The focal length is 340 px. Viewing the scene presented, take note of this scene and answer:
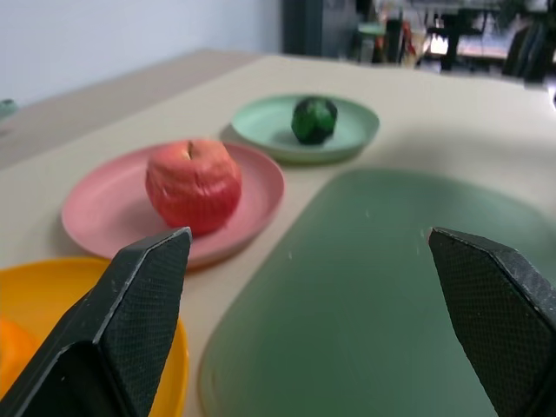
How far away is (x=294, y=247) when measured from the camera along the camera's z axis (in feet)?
0.89

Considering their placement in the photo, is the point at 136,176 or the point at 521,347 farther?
the point at 136,176

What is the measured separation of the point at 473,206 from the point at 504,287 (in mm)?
278

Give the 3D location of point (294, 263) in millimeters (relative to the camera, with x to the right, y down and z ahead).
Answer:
(12, 40, 256)

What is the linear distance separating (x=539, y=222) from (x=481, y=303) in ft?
0.92

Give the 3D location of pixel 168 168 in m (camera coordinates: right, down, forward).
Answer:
(-0.080, -0.031, 0.251)

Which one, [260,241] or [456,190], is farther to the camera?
[456,190]

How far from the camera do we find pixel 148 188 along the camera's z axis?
265 millimetres

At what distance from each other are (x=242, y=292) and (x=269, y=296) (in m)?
0.02

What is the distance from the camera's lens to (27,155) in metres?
0.41

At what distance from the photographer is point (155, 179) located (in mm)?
256

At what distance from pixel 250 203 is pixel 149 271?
243 millimetres

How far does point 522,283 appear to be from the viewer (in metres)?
0.07

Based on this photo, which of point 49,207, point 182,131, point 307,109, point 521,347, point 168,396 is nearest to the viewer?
point 521,347

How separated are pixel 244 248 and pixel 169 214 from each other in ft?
0.21

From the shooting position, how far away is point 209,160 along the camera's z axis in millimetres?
257

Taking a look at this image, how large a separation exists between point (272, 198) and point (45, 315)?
19.0cm

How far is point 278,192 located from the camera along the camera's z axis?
31.2 cm

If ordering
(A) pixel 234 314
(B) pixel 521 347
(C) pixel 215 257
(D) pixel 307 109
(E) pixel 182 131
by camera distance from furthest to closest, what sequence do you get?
1. (E) pixel 182 131
2. (D) pixel 307 109
3. (C) pixel 215 257
4. (A) pixel 234 314
5. (B) pixel 521 347

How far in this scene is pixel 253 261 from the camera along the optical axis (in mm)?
260

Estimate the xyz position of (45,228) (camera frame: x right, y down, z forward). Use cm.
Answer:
(-20.0, 1.5, 29.2)

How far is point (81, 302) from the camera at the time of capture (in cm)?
6.3

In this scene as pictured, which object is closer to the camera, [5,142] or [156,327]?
[156,327]
